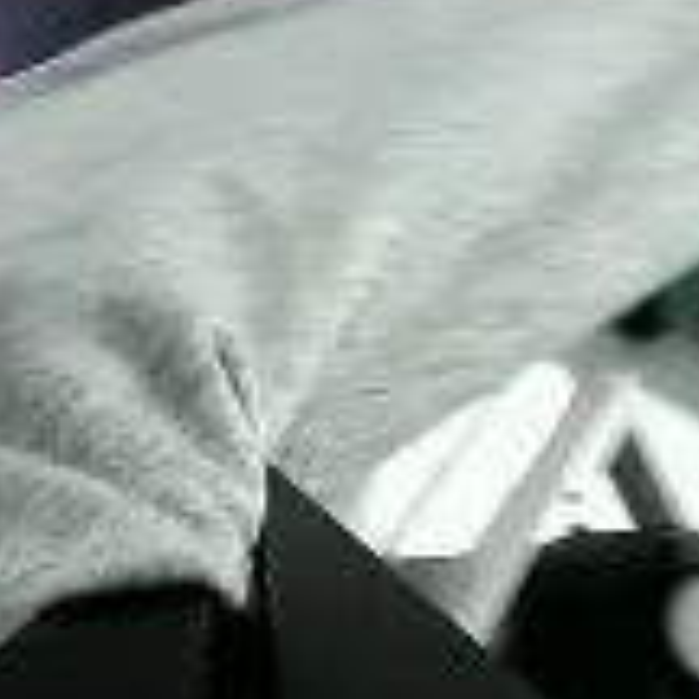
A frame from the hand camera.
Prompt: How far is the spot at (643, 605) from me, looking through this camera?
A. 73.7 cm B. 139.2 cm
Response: A.

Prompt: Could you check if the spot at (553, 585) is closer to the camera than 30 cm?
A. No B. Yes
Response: A.

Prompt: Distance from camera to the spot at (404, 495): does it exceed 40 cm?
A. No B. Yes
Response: B.

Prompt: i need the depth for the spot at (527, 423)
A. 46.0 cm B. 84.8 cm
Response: B.

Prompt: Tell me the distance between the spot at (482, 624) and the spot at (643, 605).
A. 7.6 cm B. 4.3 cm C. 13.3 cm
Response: A.

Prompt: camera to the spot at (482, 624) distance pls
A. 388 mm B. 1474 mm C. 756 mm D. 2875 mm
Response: C.

